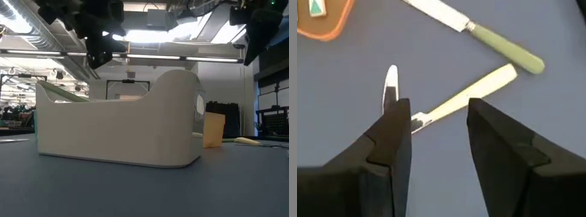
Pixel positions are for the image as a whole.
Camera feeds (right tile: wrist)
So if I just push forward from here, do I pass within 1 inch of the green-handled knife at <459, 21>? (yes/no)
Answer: No.
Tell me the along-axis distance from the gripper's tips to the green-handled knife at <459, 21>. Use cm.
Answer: 21.8 centimetres.
